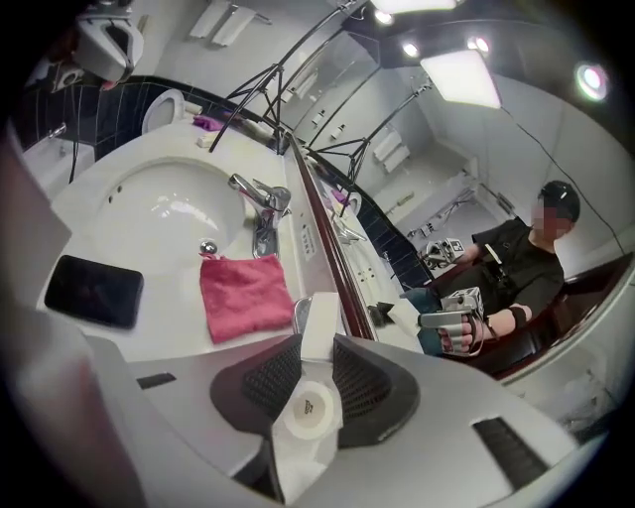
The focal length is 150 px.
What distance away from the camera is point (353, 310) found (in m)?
0.224

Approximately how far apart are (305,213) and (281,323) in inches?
11.75

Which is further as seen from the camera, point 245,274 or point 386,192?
point 386,192

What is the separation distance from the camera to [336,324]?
117 millimetres

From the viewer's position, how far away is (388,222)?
1.737 m

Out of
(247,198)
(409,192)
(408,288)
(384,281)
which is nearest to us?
(247,198)

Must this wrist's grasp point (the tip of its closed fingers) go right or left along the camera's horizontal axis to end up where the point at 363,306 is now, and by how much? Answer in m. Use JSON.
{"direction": "right", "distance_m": 0.076}

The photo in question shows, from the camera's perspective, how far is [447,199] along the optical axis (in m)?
1.451

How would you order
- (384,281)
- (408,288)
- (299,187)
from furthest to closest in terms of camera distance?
(408,288), (384,281), (299,187)

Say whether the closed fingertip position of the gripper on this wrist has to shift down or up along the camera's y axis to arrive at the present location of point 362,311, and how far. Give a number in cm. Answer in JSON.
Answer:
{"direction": "down", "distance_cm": 2.9}

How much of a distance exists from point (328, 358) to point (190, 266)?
0.259 metres

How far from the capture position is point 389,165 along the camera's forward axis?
5.053 feet

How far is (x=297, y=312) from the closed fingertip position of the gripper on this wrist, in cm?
10.2

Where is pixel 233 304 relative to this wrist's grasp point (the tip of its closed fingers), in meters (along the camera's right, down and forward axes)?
(-0.130, 0.022, 0.109)

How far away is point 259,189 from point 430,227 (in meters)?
2.280

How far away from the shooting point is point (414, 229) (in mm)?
1825

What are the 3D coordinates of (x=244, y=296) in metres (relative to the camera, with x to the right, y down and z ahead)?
(-0.126, 0.066, 0.233)

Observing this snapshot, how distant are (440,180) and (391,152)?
639mm

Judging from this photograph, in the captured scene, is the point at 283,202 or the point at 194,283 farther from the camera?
the point at 283,202

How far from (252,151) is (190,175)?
418mm

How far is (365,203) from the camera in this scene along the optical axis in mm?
1998

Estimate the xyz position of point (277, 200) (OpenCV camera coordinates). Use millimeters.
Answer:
(-96, -130, 326)

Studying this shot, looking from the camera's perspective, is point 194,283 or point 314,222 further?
point 314,222

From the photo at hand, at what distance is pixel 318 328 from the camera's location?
0.114 m

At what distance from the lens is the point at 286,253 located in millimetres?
376

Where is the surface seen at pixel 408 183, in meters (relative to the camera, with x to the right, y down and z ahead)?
(1.102, -0.920, 1.580)

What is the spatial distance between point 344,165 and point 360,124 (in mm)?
466
